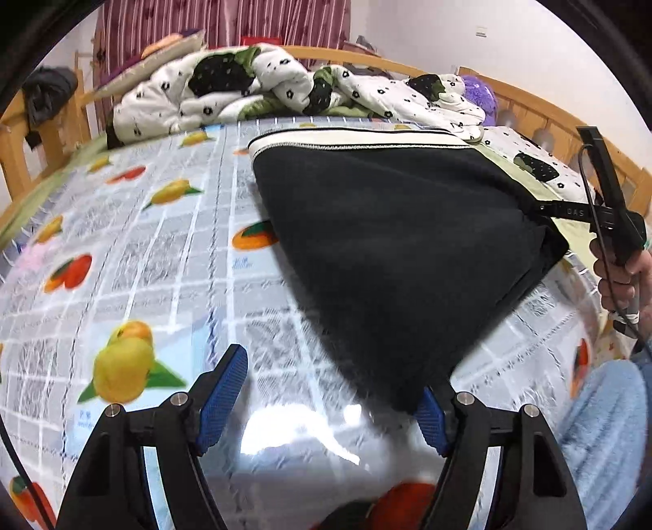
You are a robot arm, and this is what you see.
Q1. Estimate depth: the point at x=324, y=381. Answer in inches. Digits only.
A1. 5.4

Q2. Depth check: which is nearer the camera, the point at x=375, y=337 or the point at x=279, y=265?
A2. point at x=375, y=337

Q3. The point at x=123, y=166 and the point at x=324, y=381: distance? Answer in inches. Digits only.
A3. 21.1

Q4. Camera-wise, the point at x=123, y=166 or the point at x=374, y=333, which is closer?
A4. point at x=374, y=333

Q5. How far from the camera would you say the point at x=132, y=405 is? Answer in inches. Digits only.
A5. 4.2

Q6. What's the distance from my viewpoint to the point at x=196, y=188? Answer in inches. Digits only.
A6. 10.9

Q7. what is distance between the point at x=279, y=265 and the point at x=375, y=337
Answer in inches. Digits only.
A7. 4.1

